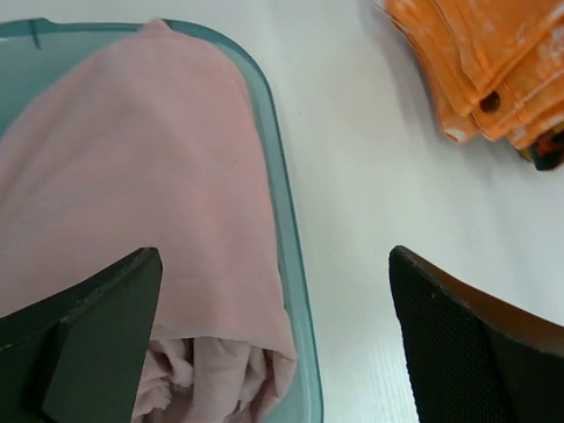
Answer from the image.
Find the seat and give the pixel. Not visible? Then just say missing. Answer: missing
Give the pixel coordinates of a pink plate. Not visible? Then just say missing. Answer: missing
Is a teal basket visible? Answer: yes
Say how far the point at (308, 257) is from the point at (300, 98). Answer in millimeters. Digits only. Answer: 164
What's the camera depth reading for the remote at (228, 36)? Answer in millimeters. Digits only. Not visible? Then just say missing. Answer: missing
